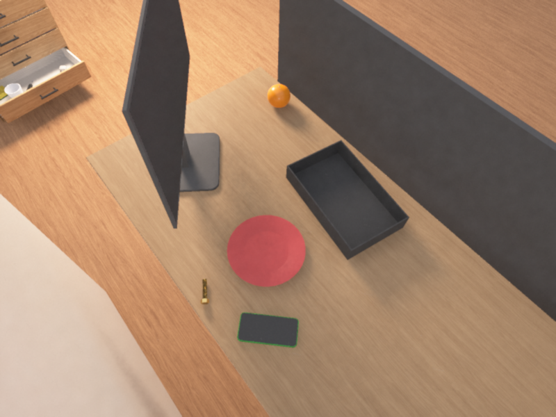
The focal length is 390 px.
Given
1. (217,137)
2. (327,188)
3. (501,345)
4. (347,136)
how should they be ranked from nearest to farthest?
(501,345), (327,188), (217,137), (347,136)

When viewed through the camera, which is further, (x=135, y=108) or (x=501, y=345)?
(x=501, y=345)

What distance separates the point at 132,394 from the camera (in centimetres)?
104.5

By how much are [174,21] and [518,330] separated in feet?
3.799

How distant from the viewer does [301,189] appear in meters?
1.109

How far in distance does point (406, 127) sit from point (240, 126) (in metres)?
0.521

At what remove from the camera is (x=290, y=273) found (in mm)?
1009

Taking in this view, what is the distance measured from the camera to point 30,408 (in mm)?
502

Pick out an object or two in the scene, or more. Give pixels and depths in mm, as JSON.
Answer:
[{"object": "bolt", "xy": [204, 292], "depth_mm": 978}, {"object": "monitor", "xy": [166, 108], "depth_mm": 864}, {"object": "plate", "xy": [266, 250], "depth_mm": 1052}, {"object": "phone", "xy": [268, 329], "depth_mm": 941}]

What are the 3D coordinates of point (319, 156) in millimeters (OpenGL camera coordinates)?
(125, 158, -1183)

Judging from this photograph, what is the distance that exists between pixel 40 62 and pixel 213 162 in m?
1.886

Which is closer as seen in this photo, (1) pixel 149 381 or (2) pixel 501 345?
(2) pixel 501 345

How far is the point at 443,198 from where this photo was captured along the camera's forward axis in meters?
1.187

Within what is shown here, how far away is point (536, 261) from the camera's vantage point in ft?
3.411

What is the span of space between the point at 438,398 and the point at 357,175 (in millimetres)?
622

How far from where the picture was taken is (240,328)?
3.088 ft

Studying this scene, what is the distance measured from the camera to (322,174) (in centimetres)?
118.8

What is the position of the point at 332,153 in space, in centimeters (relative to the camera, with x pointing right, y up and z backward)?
(16.9, 17.1, -121.4)
